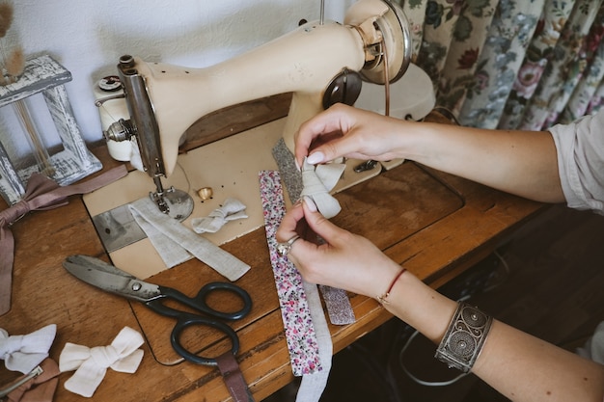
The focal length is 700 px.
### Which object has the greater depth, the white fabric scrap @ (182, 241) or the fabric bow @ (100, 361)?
The white fabric scrap.

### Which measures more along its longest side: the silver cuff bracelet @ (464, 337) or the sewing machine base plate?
The sewing machine base plate.

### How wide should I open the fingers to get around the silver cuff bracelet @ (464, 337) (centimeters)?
4.1 cm.

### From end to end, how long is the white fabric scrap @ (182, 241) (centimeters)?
14.9 cm.

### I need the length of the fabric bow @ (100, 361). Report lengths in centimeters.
8.6 cm.

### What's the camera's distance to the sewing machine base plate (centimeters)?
87.3 cm.

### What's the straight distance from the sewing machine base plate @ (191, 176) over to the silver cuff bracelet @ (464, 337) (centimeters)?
38.1 cm.

